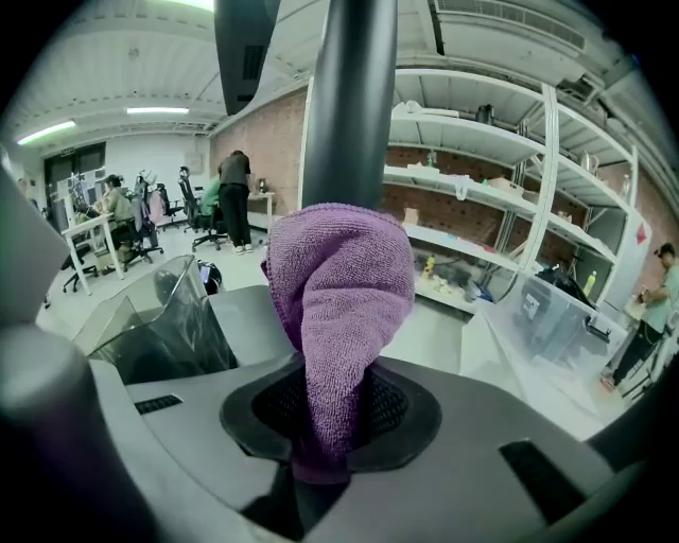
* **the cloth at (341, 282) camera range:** 0.10 m
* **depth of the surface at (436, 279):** 1.28 m
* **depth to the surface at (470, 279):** 1.35 m
